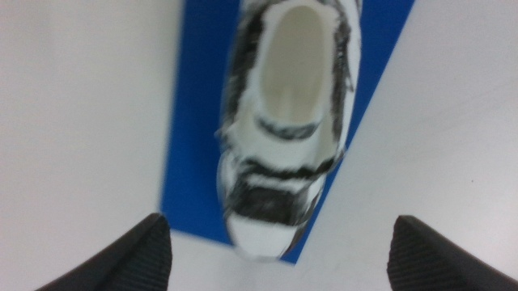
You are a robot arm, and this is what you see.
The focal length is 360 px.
Projected onto the approach axis, the distance from the fingertips to the shoe located at (x=272, y=187) comes to 48 millimetres.
